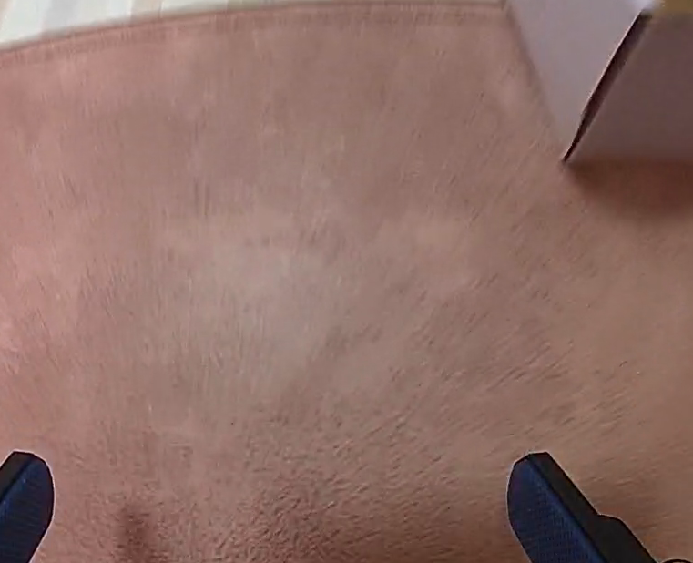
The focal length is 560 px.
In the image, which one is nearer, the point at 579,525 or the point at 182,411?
the point at 579,525

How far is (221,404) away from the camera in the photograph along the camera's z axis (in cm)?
14.6

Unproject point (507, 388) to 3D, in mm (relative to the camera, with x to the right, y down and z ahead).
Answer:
(44, 28, 145)

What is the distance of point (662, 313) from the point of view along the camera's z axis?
0.494 ft

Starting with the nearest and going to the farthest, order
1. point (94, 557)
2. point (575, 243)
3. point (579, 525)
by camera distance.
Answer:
point (579, 525)
point (94, 557)
point (575, 243)

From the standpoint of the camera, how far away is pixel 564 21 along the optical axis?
0.461 ft

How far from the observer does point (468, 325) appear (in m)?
0.151

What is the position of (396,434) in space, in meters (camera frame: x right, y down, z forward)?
(0.014, 0.040, 0.142)

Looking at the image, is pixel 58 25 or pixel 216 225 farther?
pixel 58 25

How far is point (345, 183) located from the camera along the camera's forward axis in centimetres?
16.5

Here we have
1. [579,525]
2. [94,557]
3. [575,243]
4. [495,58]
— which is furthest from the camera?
[495,58]

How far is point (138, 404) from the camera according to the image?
14.6cm

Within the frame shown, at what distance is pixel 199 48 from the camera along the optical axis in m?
0.184

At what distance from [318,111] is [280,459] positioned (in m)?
0.106

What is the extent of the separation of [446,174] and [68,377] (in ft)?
0.420

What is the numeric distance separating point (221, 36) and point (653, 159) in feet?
0.510

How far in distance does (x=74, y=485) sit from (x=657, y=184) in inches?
8.01

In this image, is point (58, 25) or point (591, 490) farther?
point (58, 25)

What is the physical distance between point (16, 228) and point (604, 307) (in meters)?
0.188

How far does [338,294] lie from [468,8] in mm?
120

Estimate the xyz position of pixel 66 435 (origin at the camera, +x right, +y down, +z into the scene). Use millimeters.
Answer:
(-80, 45, 143)

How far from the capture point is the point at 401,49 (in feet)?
0.594

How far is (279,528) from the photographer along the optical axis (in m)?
0.135
